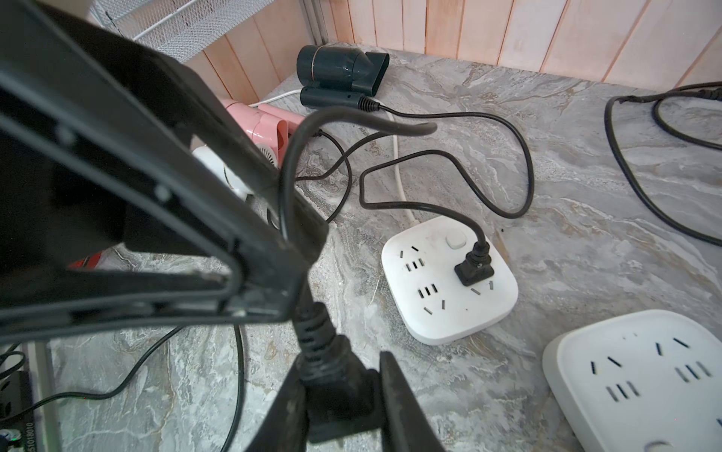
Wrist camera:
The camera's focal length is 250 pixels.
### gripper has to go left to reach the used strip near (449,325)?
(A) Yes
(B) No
B

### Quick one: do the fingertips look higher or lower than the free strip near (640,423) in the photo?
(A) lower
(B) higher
B

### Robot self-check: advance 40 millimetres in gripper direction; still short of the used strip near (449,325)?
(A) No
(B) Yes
B

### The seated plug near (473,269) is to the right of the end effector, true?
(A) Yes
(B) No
A

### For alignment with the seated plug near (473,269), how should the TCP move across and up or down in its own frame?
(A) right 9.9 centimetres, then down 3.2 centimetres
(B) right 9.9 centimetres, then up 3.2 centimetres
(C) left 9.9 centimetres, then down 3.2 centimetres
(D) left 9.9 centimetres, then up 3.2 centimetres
A

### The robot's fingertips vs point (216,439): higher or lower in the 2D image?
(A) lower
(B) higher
B

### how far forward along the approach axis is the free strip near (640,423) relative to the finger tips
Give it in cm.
2.4 centimetres.

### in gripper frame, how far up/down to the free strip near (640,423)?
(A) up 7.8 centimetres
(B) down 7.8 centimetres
B

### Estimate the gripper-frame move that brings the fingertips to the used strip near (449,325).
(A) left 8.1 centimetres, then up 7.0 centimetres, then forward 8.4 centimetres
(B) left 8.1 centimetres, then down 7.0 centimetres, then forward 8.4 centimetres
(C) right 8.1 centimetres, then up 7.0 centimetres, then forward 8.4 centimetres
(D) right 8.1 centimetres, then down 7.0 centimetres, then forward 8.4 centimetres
D

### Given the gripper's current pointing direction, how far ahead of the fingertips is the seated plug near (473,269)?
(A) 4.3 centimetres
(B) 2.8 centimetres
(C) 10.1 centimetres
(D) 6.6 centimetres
C

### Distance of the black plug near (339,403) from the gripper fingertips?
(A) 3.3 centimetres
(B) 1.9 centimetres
B

